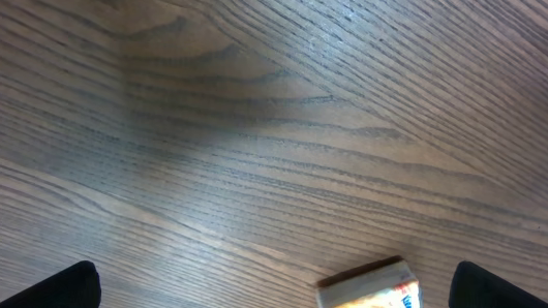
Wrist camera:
I need to know: is the spot at 266,209 over 16 cm from the camera? Yes or no?

yes

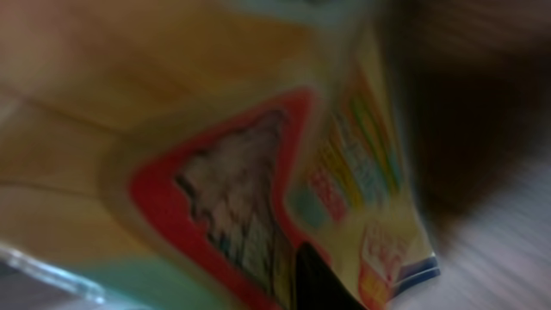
I need to know: is the spot at 507,27 over 4 cm from the camera? Yes or no?

yes

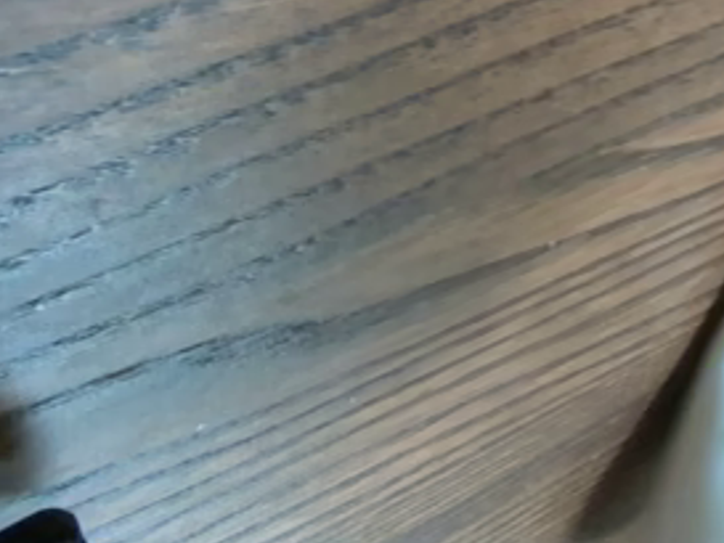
I need to know: is the spot at 372,501 over 9 cm from the camera? Yes or no?

yes

